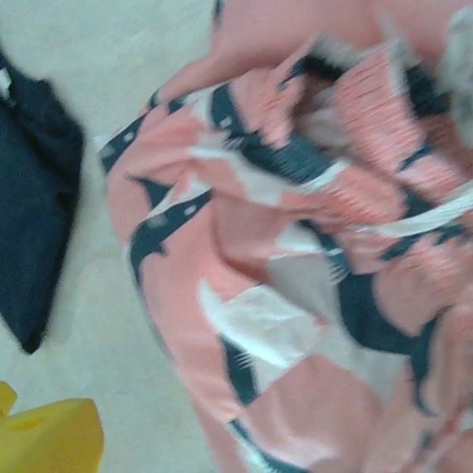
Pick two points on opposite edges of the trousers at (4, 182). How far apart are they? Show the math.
True size: about 27.3 cm
Edges: (1, 48), (8, 328)
Apparent size = sqrt((8 - 1)^2 + (328 - 48)^2) = 280 px
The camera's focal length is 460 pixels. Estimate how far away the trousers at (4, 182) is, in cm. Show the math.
Depth = focal length * true size / apparent size = 460 * 27.3 / 280 = 44.9 cm
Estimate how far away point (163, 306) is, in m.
0.24
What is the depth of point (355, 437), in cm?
21.4
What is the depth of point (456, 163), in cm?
16.5
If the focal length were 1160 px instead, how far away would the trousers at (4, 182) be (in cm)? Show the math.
Depth = focal length * true size / apparent size = 1160 * 27.3 / 280 = 113.1 cm
